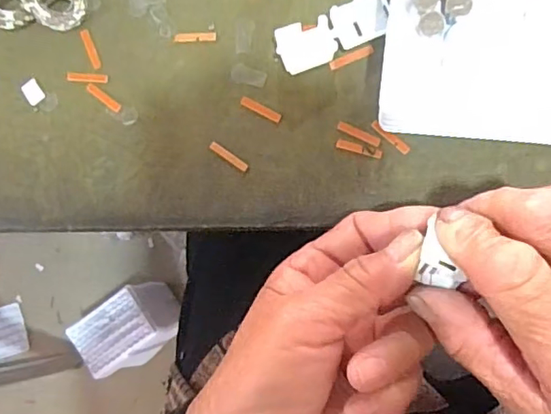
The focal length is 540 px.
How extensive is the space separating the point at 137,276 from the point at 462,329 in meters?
0.88

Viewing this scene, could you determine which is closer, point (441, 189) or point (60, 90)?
point (441, 189)

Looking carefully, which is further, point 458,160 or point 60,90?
point 60,90

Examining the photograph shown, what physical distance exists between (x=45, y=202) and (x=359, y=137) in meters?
0.16

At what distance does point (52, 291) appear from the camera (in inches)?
40.19

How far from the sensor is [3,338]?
1.00 m

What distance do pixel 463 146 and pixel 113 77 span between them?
17.9cm

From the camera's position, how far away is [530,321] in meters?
0.16

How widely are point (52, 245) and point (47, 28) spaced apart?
79.8 centimetres

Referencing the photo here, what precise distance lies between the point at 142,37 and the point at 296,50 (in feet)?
0.27

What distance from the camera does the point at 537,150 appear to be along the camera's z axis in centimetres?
25.1

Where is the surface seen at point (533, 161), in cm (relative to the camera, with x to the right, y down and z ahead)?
(12.0, -2.0, 25.1)

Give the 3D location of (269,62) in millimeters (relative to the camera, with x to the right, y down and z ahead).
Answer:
(-2, -70, 277)

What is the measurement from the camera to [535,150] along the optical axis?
0.25 m

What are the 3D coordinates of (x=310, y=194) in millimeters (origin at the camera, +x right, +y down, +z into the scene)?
(17, -5, 263)

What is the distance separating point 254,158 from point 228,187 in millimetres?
19

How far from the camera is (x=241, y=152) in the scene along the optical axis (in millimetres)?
272

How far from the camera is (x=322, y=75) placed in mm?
272

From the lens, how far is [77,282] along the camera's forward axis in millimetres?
1011

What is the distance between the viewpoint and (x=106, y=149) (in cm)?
28.3
